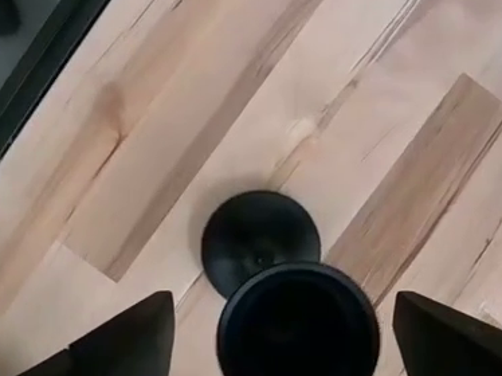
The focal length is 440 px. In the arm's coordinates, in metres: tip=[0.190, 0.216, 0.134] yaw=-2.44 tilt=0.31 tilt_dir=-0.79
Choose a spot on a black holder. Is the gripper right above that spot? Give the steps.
Black holder: pixel (298, 333)
Spot straight below the gripper: (293, 305)
Offset right in the picture ≈ 0.000 m
Offset up in the picture ≈ -0.003 m
Picture right, in the arm's axes = (cos(yaw), sin(yaw)) = (cos(-2.44), sin(-2.44)) = (-0.764, -0.645)
Picture up, in the arm's axes = (-sin(yaw), cos(yaw)) = (0.645, -0.764)
Move = offset right × picture right + offset up × picture up = 0.000 × (-0.764, -0.645) + (-0.003) × (0.645, -0.764) = (-0.002, 0.002) m
New position = tip + move = (0.190, 0.216) + (-0.002, 0.002) = (0.188, 0.218) m
Length of the move = √((-0.002)² + 0.002²) = 0.003 m
Lined up (within 0.02 m)? 0.003 < 0.02, so yes
